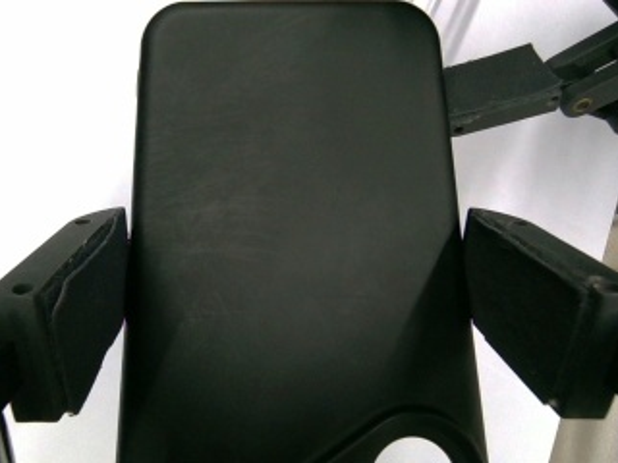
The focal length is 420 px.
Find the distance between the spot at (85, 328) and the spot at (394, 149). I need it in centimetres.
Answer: 7.1 cm or so.
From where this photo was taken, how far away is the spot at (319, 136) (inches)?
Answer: Roughly 3.6 in from the viewpoint.
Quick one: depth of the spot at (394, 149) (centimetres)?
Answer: 9.4 cm, roughly.
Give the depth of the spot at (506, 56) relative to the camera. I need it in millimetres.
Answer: Looks like 140 mm.
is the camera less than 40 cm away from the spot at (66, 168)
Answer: yep
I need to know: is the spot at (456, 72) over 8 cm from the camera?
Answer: yep
